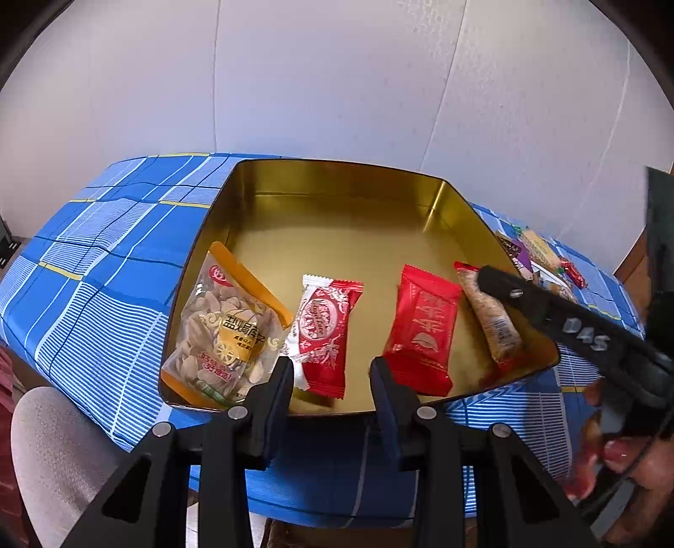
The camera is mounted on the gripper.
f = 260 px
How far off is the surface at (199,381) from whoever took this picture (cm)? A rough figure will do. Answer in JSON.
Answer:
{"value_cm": 11}
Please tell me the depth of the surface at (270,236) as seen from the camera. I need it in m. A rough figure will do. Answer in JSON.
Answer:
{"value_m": 0.25}
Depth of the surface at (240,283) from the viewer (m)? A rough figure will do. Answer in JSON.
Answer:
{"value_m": 0.15}
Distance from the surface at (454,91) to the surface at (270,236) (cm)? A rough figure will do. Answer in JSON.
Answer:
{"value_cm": 37}
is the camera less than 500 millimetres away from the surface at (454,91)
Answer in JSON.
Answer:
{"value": true}
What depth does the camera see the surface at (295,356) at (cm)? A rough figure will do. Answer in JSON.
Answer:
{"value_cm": 16}
